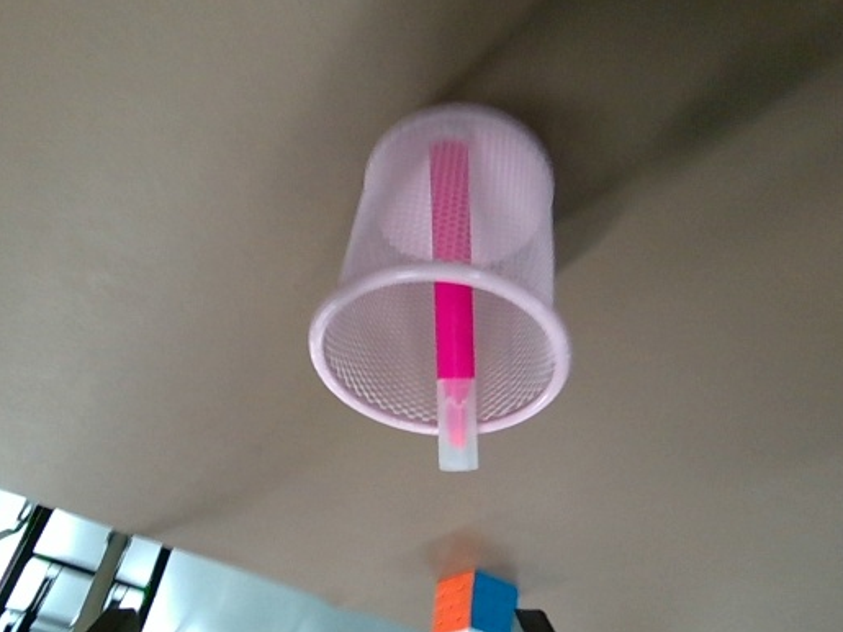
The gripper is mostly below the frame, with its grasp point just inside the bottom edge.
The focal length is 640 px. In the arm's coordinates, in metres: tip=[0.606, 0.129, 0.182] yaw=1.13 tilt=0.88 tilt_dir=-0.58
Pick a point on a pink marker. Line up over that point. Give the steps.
Pink marker: pixel (452, 297)
Going straight down, the gripper lands at: (410, 179)
Error right in the picture ≈ 0.022 m
Error up in the picture ≈ 0.000 m
Picture right, in the arm's axes = (cos(yaw), sin(yaw)) = (cos(1.13), sin(1.13)) = (0.427, 0.904)
Picture up, in the arm's axes = (-sin(yaw), cos(yaw)) = (-0.904, 0.427)
Move = error right × picture right + error up × picture up = 0.022 × (0.427, 0.904) + 0.000 × (-0.904, 0.427) = (0.009, 0.020) m
Target = tip + move = (0.606, 0.129) + (0.009, 0.020) = (0.615, 0.149) m
Distance to move = √(0.009² + 0.020²) = 0.022 m
Lined up to begin with (within 0.02 m)? 0.022 ≥ 0.02, so no
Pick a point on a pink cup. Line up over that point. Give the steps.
Pink cup: pixel (378, 248)
Going straight down, the gripper lands at: (410, 179)
Error right in the picture ≈ -0.003 m
Error up in the picture ≈ 0.030 m (measured in the arm's xy plane; from this camera angle, the point appears below the landing spot)
Picture right, in the arm's axes = (cos(yaw), sin(yaw)) = (cos(1.13), sin(1.13)) = (0.427, 0.904)
Picture up, in the arm's axes = (-sin(yaw), cos(yaw)) = (-0.904, 0.427)
Move = error right × picture right + error up × picture up = -0.003 × (0.427, 0.904) + 0.030 × (-0.904, 0.427) = (-0.028, 0.010) m
Target = tip + move = (0.606, 0.129) + (-0.028, 0.010) = (0.578, 0.139) m
Distance to move = √((-0.028)² + 0.010²) = 0.030 m
Lined up to begin with (within 0.02 m)? 0.030 ≥ 0.02, so no
